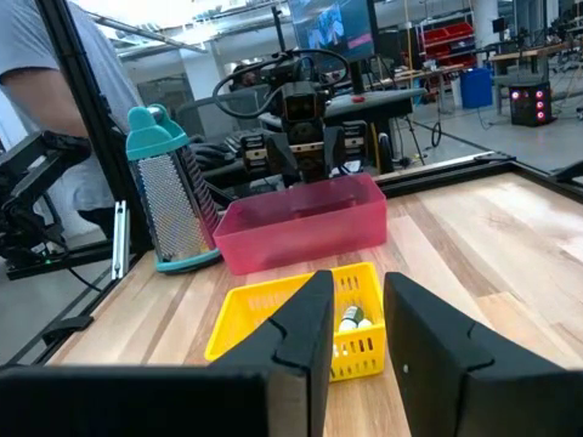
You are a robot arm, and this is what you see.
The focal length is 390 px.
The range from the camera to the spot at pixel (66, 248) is 83.4 cm.
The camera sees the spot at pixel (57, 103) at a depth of 85.5 cm.
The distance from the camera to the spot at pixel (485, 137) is 434.6 cm.
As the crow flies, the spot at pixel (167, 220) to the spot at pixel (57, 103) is 44.0 cm.
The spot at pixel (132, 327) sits 52.0 cm from the camera.
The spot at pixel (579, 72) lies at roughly 473.1 cm from the camera.
